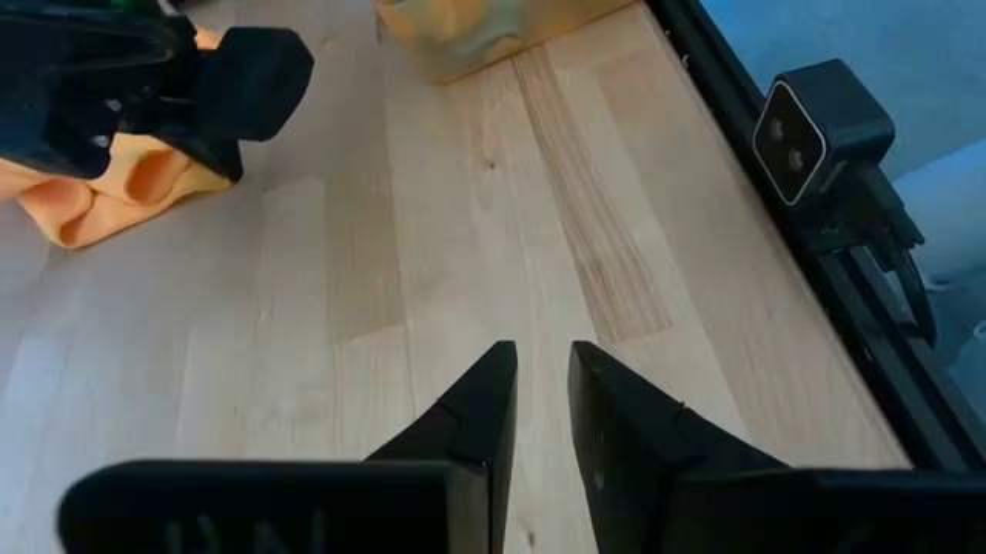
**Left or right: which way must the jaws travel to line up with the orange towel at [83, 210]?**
left

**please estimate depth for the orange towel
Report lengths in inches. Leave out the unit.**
15.1

